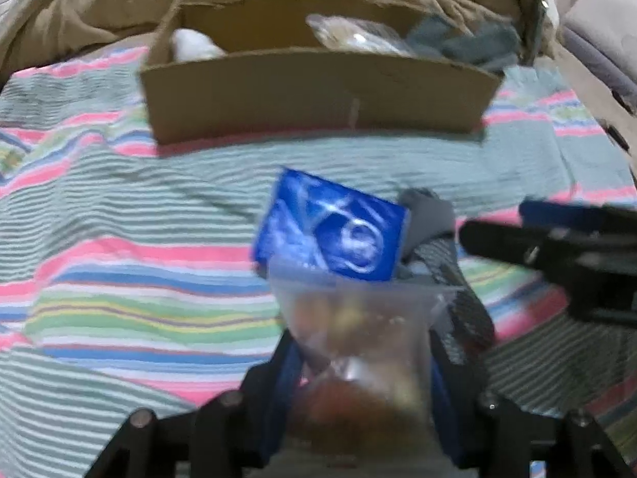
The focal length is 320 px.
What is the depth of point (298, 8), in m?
0.21
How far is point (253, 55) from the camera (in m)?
0.14
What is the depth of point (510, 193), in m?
0.22
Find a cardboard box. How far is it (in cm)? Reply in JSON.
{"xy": [276, 80], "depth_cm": 16.2}
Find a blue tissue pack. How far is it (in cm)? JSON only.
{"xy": [321, 224], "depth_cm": 16.0}
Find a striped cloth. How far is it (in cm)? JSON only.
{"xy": [104, 289], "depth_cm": 11.9}
